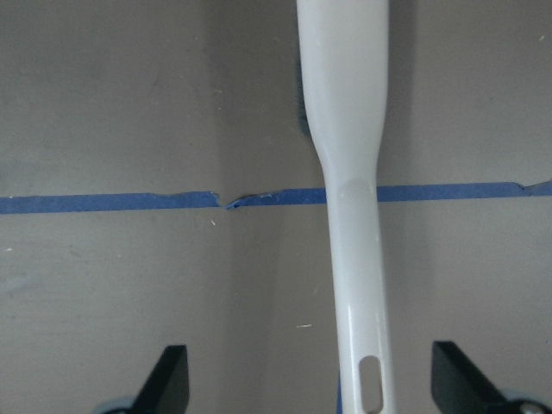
Which lies at a shorter distance from the camera: the spot at pixel (227,248) or the spot at pixel (375,29)?
=> the spot at pixel (375,29)
Which lies at a shorter distance from the camera: the spot at pixel (369,79) or the spot at pixel (264,309)?
=> the spot at pixel (369,79)
Which lies at a shorter distance from the camera: the spot at pixel (338,72) or the spot at pixel (89,268)?
=> the spot at pixel (338,72)
What's the depth to the spot at pixel (358,62)?
=> 17.1 cm
What is the true 3D distance from the spot at pixel (375,29) to the spot at pixel (338,72)?
=> 2.3 cm
